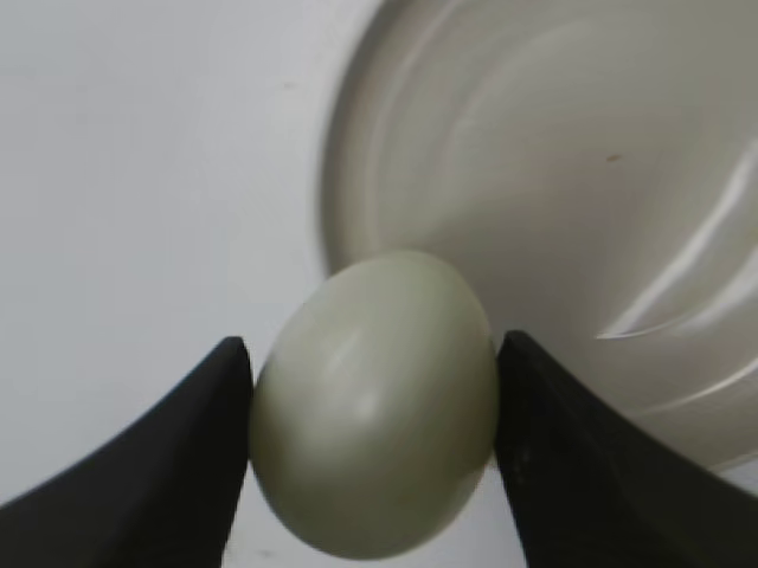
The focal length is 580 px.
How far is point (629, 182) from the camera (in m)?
0.18
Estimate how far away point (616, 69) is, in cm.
17.8
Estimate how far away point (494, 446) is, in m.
0.12
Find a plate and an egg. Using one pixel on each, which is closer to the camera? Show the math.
Plate: pixel (557, 155), depth ≈ 18.7 cm
Egg: pixel (376, 401), depth ≈ 9.9 cm
Depths: 9.9 < 18.7
Closer: egg
